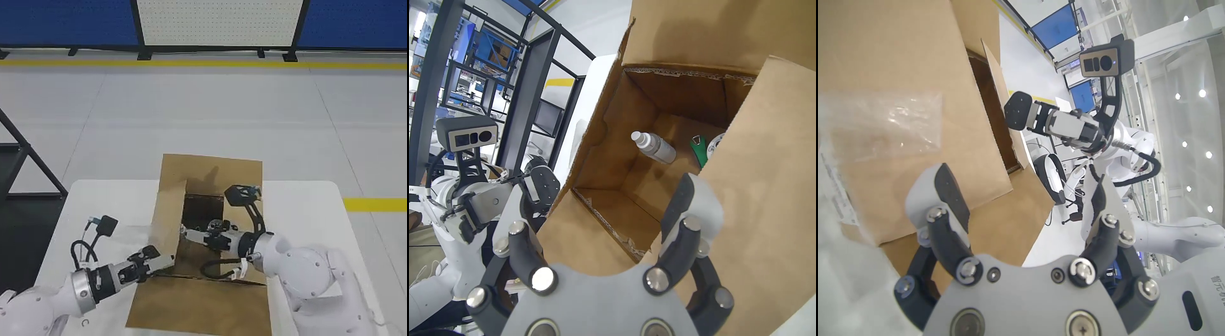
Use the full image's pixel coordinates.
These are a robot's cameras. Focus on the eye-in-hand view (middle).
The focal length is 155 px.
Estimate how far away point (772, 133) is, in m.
0.115
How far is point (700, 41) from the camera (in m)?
0.158
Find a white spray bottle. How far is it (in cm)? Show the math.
Position in the image: (654, 148)
Opposite edges: (646, 155), (660, 136)
Apparent size = sqrt((660 - 646)**2 + (155 - 136)**2) = 24 px
Physical size ~ 4.0 cm
Distance from the camera = focal length * physical size / apparent size = 155 * 4.0 / 24 = 25.8 cm
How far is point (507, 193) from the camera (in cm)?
21.3
